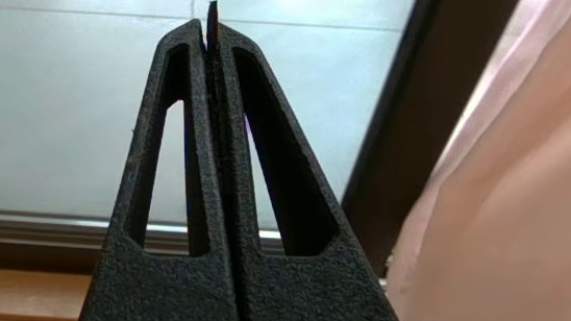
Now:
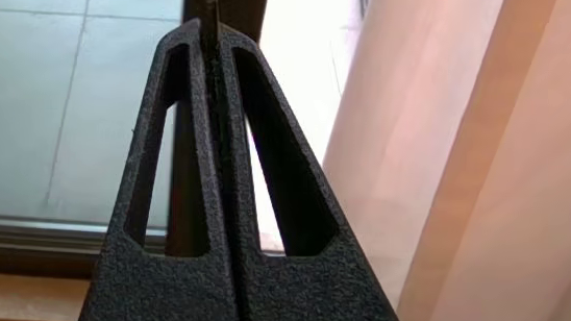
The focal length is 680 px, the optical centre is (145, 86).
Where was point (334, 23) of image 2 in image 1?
hidden
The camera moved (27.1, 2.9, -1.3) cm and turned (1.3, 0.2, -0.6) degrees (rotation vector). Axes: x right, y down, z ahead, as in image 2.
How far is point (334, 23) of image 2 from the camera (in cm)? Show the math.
Match in image 1: hidden, so can't triangulate
Depth ≈ 165.2 cm
